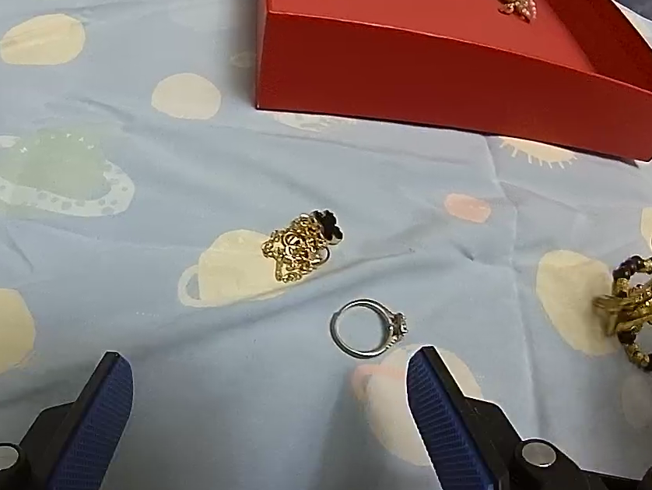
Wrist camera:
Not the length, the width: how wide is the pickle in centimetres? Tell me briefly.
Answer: I can't tell, because I don't see any pickle.
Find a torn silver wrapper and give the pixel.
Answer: I can't spot any torn silver wrapper.
